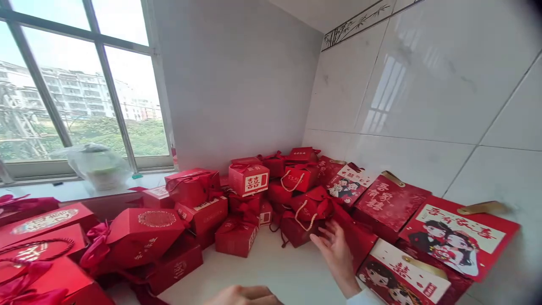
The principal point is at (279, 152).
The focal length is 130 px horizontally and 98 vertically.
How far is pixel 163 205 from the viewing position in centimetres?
35.8

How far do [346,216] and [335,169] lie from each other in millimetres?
210

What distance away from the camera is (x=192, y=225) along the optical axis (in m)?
0.322

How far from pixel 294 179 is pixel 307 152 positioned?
15.8 centimetres

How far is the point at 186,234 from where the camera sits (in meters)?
0.302

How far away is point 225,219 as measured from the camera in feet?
1.341

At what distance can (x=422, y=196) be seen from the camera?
1.077 feet

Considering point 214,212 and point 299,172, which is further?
point 299,172

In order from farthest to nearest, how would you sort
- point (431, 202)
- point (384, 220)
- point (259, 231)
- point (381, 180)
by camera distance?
point (259, 231) > point (381, 180) > point (384, 220) > point (431, 202)

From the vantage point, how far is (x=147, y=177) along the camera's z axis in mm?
526

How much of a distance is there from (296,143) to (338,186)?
1.055 ft

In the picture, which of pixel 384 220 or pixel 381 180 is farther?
pixel 381 180

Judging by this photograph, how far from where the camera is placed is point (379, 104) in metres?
1.131

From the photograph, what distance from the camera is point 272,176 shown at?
0.507 m

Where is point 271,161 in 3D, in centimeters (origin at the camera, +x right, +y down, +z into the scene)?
(-3.0, 4.4, 50.1)

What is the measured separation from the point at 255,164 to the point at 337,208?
0.948ft

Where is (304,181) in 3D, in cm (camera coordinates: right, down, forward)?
(7.9, 12.2, 43.1)

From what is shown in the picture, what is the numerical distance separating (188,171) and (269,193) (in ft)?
0.976

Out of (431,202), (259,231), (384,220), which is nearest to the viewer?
(431,202)

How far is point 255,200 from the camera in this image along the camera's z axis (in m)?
0.387

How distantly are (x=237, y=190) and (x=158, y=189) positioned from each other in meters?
0.239

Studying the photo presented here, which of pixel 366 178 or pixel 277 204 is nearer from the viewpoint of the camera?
pixel 366 178

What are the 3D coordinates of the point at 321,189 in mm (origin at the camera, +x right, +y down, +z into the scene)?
(136, 159, 435)
